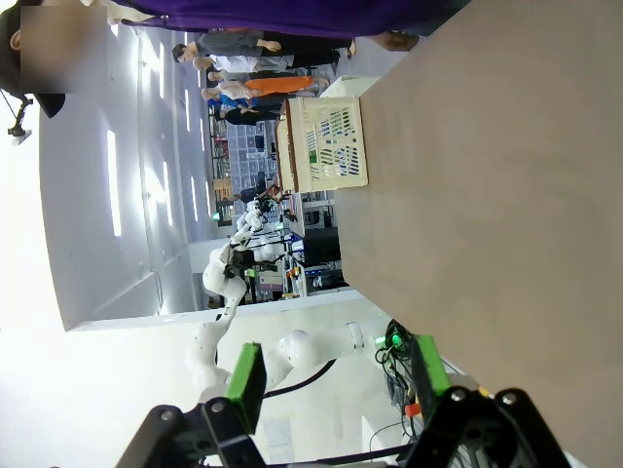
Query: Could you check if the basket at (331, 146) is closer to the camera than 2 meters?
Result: yes
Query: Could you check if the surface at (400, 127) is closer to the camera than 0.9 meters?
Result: yes
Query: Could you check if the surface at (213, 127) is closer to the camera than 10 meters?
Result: yes
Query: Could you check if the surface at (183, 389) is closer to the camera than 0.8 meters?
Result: no
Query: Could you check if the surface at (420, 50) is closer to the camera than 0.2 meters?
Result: no
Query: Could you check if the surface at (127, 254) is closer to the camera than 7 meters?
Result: yes
